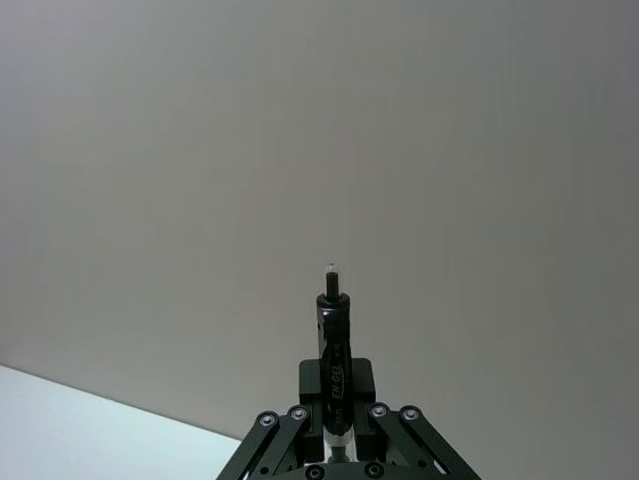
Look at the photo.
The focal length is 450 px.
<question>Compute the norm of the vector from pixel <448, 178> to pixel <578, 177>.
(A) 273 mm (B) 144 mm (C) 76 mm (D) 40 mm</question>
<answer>C</answer>
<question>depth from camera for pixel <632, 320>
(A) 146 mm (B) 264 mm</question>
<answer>B</answer>
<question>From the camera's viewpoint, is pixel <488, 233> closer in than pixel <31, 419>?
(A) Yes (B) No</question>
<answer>A</answer>
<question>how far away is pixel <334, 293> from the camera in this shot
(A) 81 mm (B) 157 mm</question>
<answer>B</answer>
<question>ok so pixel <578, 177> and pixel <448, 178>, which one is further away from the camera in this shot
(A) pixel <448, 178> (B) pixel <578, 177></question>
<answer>A</answer>
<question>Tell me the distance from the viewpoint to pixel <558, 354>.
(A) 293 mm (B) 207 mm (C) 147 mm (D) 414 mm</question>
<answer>A</answer>
